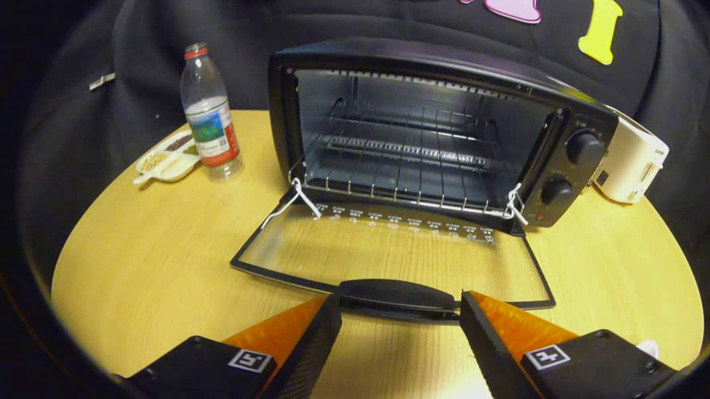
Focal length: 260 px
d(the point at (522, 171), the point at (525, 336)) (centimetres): 21
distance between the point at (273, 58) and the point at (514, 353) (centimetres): 27
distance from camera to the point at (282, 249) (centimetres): 26
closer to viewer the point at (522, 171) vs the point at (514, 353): point at (514, 353)
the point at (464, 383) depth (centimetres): 14
